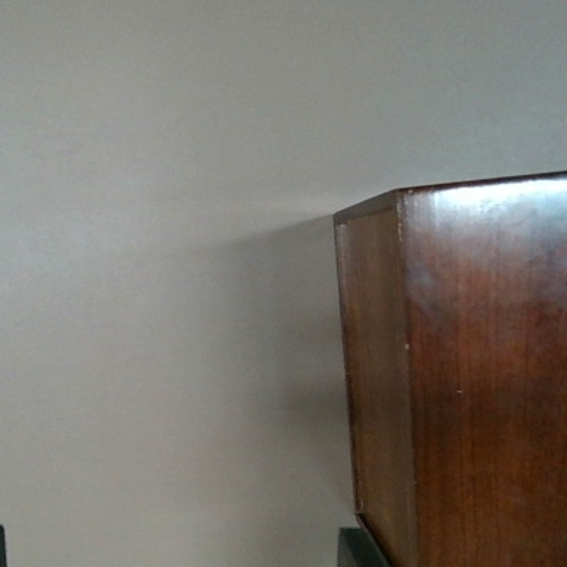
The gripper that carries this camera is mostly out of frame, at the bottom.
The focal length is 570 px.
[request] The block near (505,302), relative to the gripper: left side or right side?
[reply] right
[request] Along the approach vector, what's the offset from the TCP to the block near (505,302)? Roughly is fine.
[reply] 25 cm
